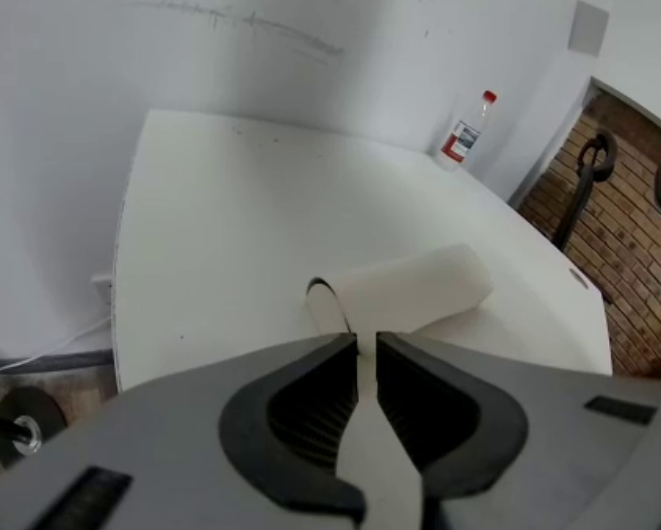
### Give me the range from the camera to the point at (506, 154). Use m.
Close to 0.826m.

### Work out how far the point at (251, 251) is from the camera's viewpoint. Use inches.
7.0in.

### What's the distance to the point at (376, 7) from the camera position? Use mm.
It's roughly 232mm from the lens.

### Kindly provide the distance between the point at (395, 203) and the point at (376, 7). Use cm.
I get 33.4cm.

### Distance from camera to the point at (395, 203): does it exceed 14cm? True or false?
True

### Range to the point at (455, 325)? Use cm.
The camera is 19.7cm from the point at (455, 325).

